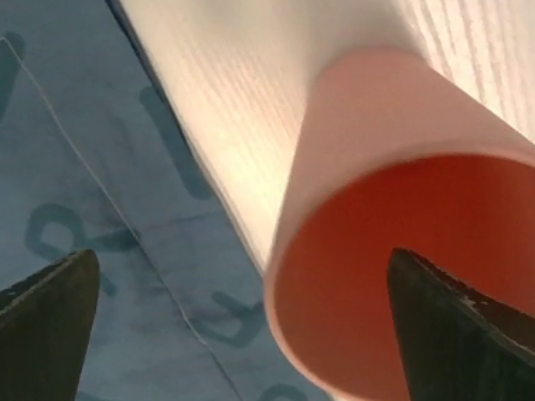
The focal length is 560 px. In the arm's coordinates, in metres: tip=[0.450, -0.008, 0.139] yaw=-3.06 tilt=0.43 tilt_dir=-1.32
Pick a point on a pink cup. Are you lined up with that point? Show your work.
Pink cup: pixel (489, 197)
Going straight down, the gripper lands at: (263, 113)
Gap right in the image ≈ 0.089 m
Gap up in the image ≈ -0.013 m
Image right, in the arm's axes = (cos(yaw), sin(yaw)) = (cos(-3.06), sin(-3.06)) = (-0.997, -0.082)
Image up, in the arm's axes = (-sin(yaw), cos(yaw)) = (0.082, -0.997)
Move = gap right · image right + gap up · image up = 0.089 · (-0.997, -0.082) + (-0.013) · (0.082, -0.997) = (-0.090, 0.006) m
Target = tip + move = (0.450, -0.008) + (-0.090, 0.006) = (0.360, -0.002) m
Length of the move = √((-0.090)² + 0.006²) = 0.090 m
Lined up (within 0.02 m)? 0.090 ≥ 0.02, so no
